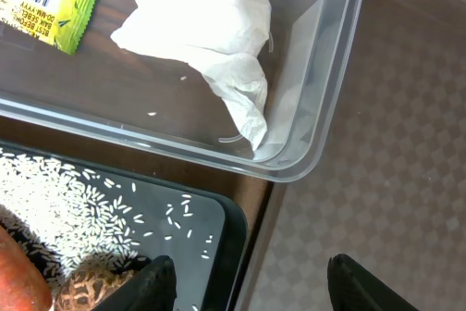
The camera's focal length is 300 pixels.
Prompt: What is the fingertip distance to the yellow-green wrapper?
1. 8 in 2. 4 in
Response: 1.

Prompt: Approach-axis distance from fingertips to the carrot, please.
1. 3 in 2. 5 in 3. 1 in 4. 2 in
Response: 4.

Prompt: Specify the displacement of the fingertips to the black tray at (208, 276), resolved along the gripper's left-right, up-down and forward-back axes.
1. right: 1 in, up: 4 in, forward: 4 in 2. right: 1 in, down: 4 in, forward: 4 in 3. left: 1 in, up: 4 in, forward: 4 in 4. left: 1 in, down: 4 in, forward: 4 in
Response: 4.

Prompt: Could you tell me how far to the left or right the carrot is from the fingers?
1. right: 6 in 2. left: 6 in
Response: 2.

